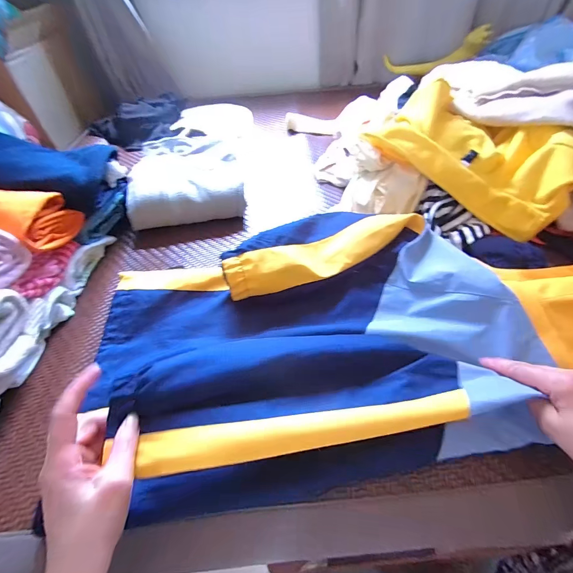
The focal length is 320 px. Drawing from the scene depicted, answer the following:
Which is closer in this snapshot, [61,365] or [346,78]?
[61,365]

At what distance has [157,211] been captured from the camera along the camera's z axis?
582 mm

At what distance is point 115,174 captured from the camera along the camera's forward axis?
22.99 inches

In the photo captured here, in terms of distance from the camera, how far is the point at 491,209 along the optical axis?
21.08 inches

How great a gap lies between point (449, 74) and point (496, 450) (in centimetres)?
92.6

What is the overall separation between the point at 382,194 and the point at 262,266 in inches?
10.64

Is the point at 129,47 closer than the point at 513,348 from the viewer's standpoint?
No

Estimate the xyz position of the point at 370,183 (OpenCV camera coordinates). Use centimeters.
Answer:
(15.7, -19.2, 59.1)

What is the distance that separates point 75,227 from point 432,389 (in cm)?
57.4

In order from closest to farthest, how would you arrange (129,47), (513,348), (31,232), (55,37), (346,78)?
(513,348) → (31,232) → (55,37) → (129,47) → (346,78)

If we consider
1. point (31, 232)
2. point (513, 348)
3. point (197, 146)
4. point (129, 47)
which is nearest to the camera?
point (513, 348)

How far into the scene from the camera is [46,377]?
421 millimetres

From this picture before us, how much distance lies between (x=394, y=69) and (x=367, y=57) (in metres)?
0.113

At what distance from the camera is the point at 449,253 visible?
449mm

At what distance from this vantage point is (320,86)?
1185 mm

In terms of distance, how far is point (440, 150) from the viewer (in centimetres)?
54.0

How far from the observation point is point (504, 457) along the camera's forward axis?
12.92 inches

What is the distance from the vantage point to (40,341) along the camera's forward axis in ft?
1.443

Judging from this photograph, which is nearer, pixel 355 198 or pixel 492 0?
pixel 355 198

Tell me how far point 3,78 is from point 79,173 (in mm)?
617

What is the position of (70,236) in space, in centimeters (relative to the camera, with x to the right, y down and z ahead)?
(-34.6, -7.9, 50.9)

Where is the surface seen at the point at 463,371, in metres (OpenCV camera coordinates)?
(0.195, 0.093, 0.348)

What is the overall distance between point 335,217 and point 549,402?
0.366 m
